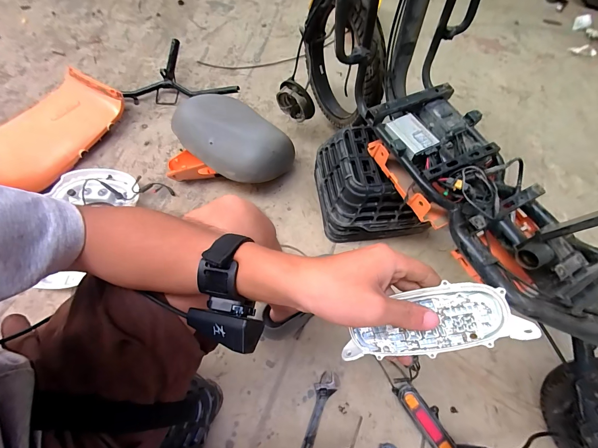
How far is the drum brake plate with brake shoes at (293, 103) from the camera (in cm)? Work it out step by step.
Opposite edges: (280, 89), (314, 114)
Actual span ≈ 12.4 cm
Apparent span = √((314 - 280)² + (114 - 89)²) = 42 px
Focal length ≈ 280 px
Distance = focal length · actual span / apparent span = 280 · 12.4 / 42 = 82.7 cm
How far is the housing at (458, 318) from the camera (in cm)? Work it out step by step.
Opposite edges: (342, 359), (536, 325)
Actual span ≈ 17.3 cm
Apparent span = √((536 - 342)² + (359 - 325)²) = 197 px
Distance = focal length · actual span / apparent span = 280 · 17.3 / 197 = 24.6 cm
